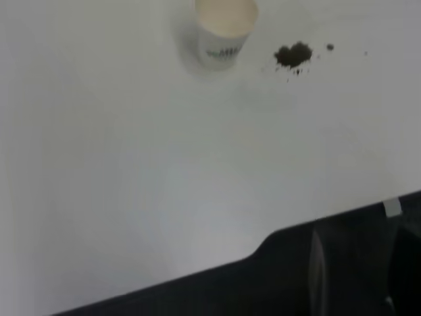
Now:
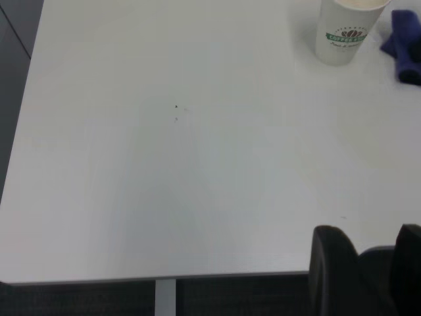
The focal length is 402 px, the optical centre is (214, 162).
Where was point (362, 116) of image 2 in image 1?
[250, 118]
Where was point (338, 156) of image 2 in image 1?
[235, 161]
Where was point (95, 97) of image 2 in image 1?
out of view
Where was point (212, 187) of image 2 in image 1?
[129, 214]
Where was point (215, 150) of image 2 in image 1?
[125, 177]
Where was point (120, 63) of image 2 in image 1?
[9, 102]
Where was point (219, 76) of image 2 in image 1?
[114, 100]
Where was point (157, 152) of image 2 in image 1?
[70, 191]
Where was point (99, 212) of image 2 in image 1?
[27, 263]
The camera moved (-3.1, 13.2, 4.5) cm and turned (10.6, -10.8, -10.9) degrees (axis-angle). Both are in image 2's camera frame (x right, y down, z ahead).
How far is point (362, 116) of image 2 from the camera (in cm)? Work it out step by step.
Match in image 1: (250, 118)
Lens distortion: small
With the camera's turn undone = (250, 118) rotated by (-10.6, 10.8, 10.9) degrees = (329, 207)
Shift in y = 207 - 116 = 91 px
Pixels from centre = 207 - 162 = 45 px
Depth = (focal length × move down - pixels from centre × move ahead) / shift = (402 × 13.2 - 45 × 4.5) / 91 = (5306.4 - 202.5) / 91 = 5103.9 / 91 = 56.1 cm
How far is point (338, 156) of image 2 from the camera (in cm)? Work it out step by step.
Match in image 1: (235, 161)
Lens distortion: small
With the camera's turn undone = (235, 161) rotated by (-10.6, 10.8, 10.9) degrees = (306, 249)
Shift in y = 249 - 156 = 93 px
Pixels from centre = 249 - 162 = 87 px
Depth = (focal length × move down - pixels from centre × move ahead) / shift = (402 × 13.2 - 87 × 4.5) / 93 = (5306.4 - 391.5) / 93 = 4914.9 / 93 = 52.8 cm
